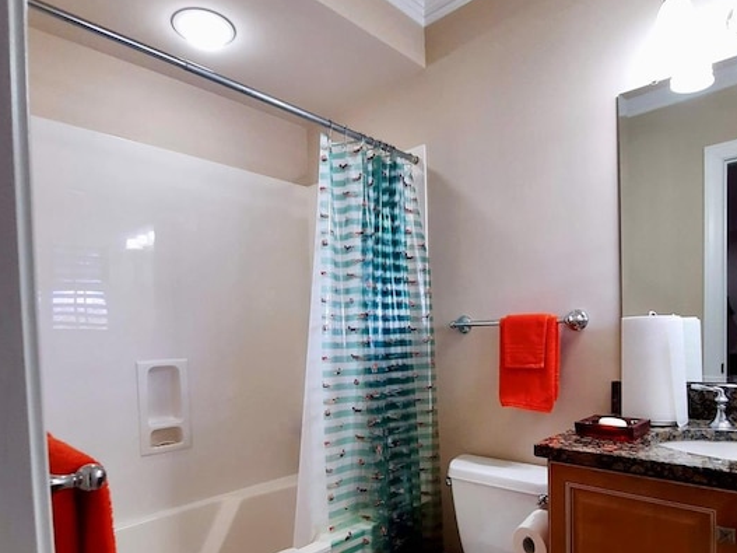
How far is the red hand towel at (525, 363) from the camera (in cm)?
162.8
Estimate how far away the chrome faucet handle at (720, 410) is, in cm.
130.1
